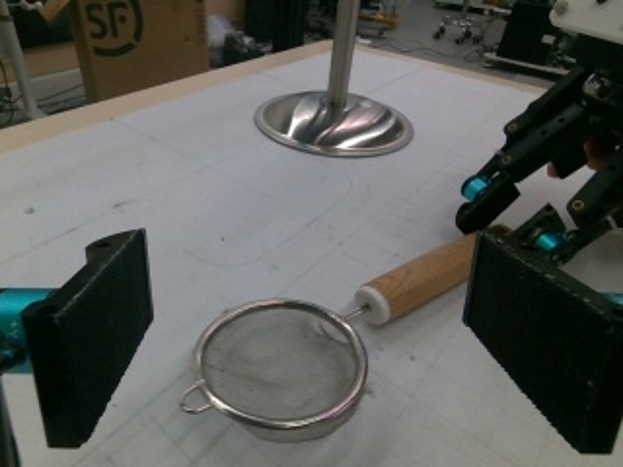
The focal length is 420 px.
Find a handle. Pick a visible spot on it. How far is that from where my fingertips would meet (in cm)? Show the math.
Where the fingertips would meet: pixel (303, 261), depth ≈ 11.4 cm
Handle: pixel (400, 290), depth ≈ 20.3 cm
Ahead = object depth − fingertip depth = 20.3 − 11.4 = 8.9 cm
Right of the fingertips ≈ 5.4 cm
Down from the fingertips ≈ 2.0 cm
Distance = √(ahead² + right² + down²) = √(8.9² + 5.4² + 2.0²) = 10.6 cm
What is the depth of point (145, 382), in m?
0.176
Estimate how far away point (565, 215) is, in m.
0.293
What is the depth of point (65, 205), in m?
0.276
